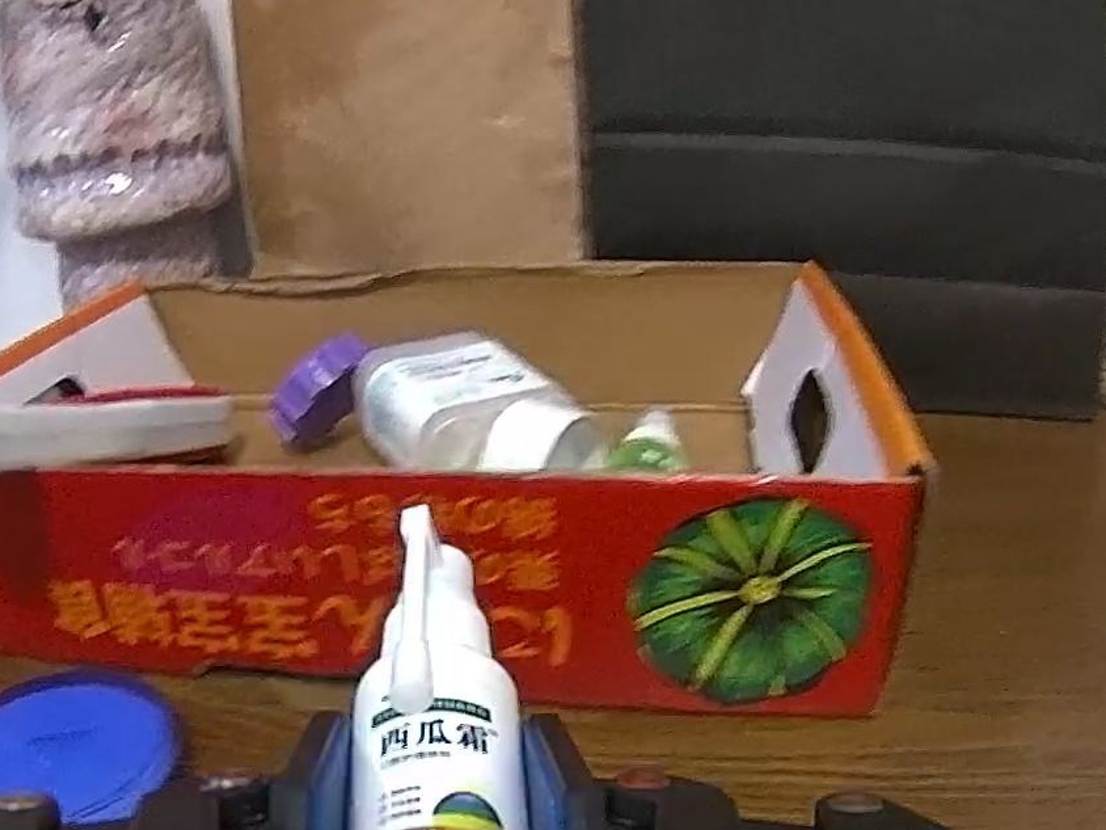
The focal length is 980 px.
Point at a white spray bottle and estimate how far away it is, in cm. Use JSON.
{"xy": [442, 793], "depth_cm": 11.5}
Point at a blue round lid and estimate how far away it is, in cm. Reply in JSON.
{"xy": [62, 741], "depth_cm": 23.0}
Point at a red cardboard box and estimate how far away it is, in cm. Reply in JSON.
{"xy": [304, 597], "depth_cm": 25.1}
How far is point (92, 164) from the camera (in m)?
0.476
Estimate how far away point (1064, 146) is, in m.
0.346
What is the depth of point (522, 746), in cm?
13.1
